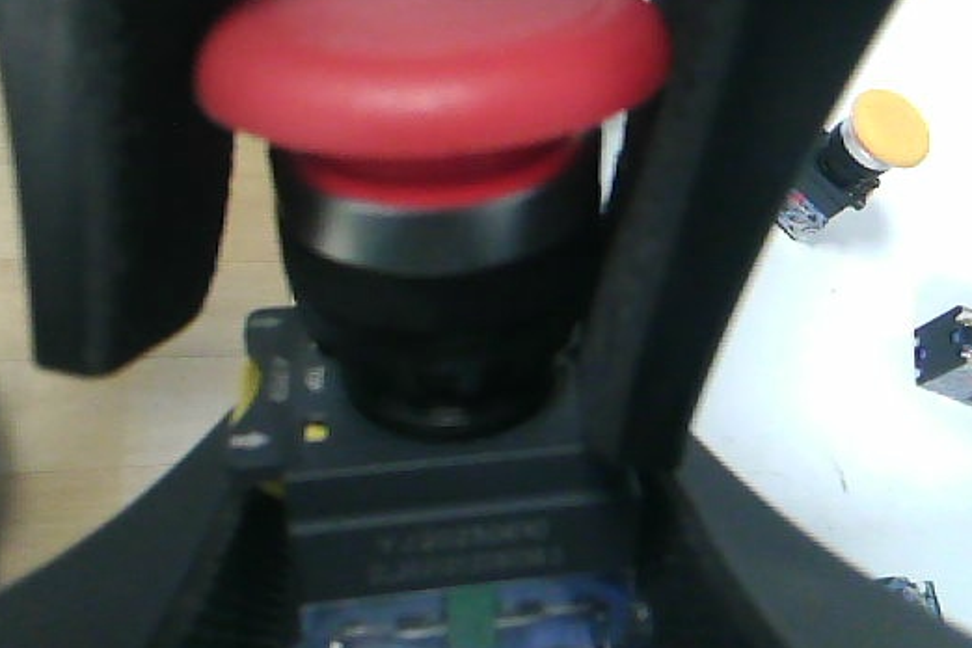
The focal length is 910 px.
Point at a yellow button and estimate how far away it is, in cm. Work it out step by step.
Pixel: (889, 125)
Edges: (858, 96), (921, 160)
Apparent size = √((921 - 858)² + (160 - 96)²) = 90 px
Actual size ≈ 3.7 cm
Depth = focal length · actual size / apparent size = 910 · 3.7 / 90 = 37.4 cm
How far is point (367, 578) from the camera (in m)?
0.089
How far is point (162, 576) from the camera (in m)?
0.070
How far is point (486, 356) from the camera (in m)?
0.082
